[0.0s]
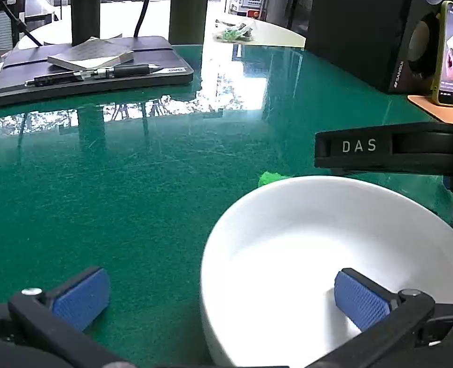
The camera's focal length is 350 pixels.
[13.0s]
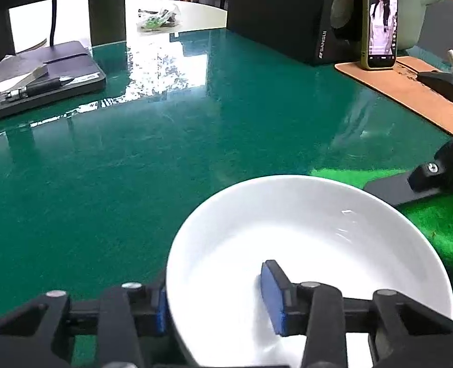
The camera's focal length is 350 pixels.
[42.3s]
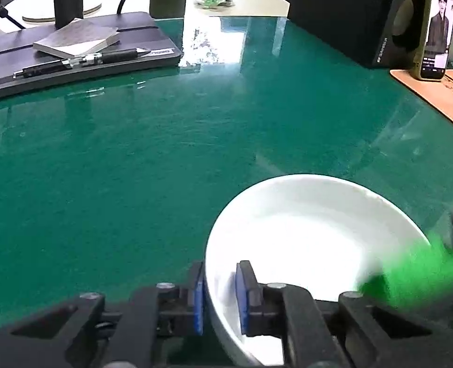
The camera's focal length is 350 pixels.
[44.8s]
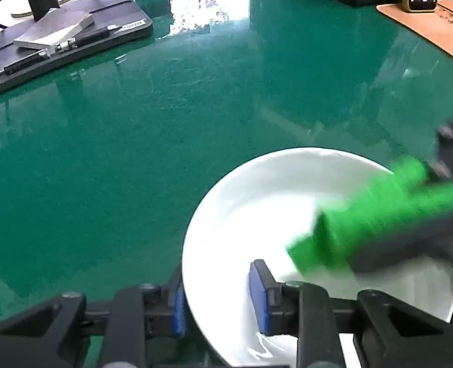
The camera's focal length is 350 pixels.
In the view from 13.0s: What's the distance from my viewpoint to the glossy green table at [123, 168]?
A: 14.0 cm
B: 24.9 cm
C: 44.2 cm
B

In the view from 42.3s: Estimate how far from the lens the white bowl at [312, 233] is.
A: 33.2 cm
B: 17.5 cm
B

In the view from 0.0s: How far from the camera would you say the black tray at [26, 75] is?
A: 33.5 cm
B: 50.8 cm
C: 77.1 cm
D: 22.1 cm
A

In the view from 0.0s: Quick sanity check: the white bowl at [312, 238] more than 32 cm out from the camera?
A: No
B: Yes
A

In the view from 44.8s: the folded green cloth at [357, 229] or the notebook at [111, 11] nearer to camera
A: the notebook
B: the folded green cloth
B

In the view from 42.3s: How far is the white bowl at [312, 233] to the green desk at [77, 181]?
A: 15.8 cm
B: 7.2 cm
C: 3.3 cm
A

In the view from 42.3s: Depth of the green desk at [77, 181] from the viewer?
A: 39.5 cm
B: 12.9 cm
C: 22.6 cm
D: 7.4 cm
C

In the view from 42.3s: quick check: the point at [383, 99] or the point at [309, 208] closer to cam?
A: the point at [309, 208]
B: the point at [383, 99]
A

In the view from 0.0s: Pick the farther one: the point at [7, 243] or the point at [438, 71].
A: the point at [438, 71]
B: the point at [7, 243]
A

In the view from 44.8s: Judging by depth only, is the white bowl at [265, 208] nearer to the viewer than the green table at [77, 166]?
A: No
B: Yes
B

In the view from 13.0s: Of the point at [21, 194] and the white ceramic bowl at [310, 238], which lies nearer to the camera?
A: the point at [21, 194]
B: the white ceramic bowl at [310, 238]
B

